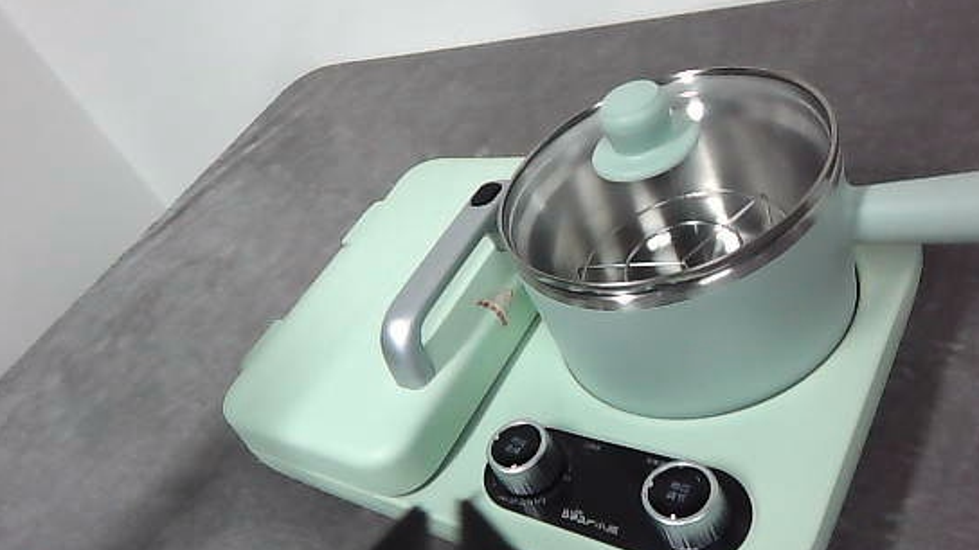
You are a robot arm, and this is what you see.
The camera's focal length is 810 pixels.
Compute the distance along the gripper's forward axis from the finger tips to the lid at (x=682, y=182).
=> 293 millimetres from the fingertips.
Relative to the gripper, is the lid at (x=682, y=182) on the left?
=> no
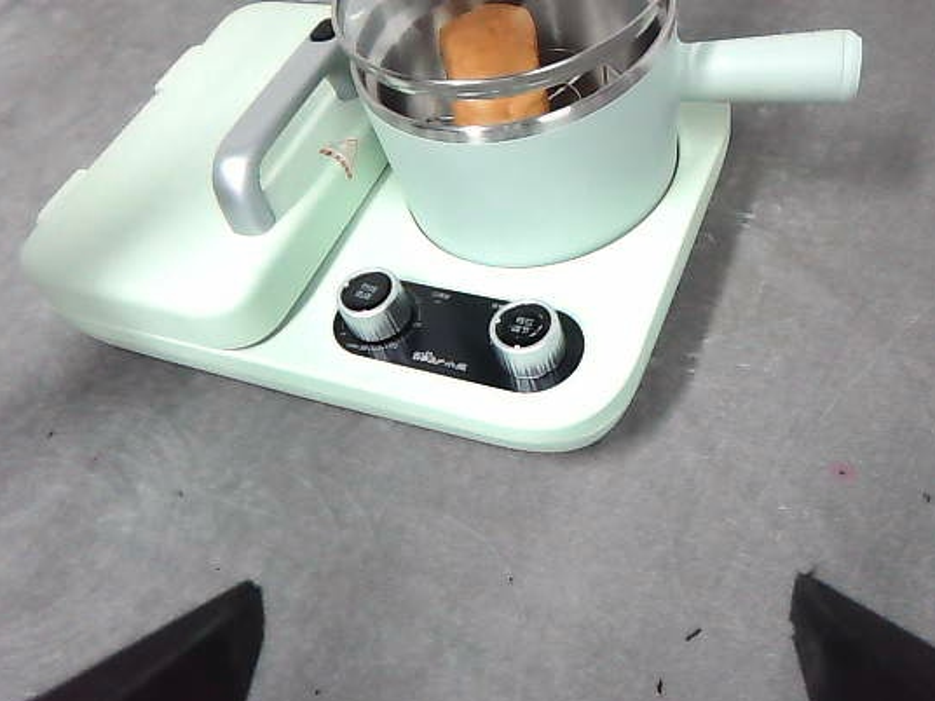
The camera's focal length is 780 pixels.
Compute the distance along the gripper's forward axis from the finger tips to the lid at (x=135, y=248).
=> 323 millimetres from the fingertips.
Relative to the gripper, is the lid at (x=135, y=248) on the left?
=> yes
